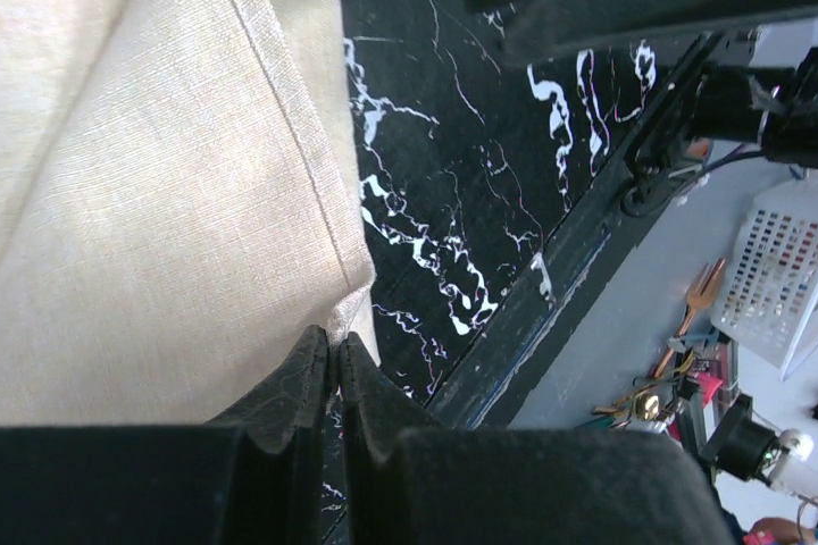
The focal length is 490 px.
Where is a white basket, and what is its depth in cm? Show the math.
Location: (771, 312)
Endpoints: (770, 190), (770, 361)
Apparent size = 361 - 190 = 171 px
Physical size ≈ 21.9 cm
Depth = focal length × physical size / apparent size = 490 × 21.9 / 171 = 62.8 cm
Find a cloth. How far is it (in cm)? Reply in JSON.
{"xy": [116, 243], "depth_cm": 14.3}
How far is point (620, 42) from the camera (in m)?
0.135
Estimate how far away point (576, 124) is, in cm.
35.5
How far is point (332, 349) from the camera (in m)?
0.139
